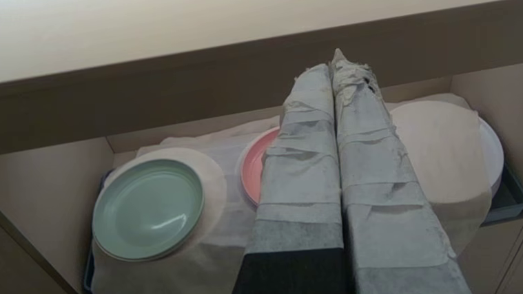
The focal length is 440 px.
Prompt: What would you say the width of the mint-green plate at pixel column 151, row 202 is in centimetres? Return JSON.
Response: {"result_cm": 18.9}

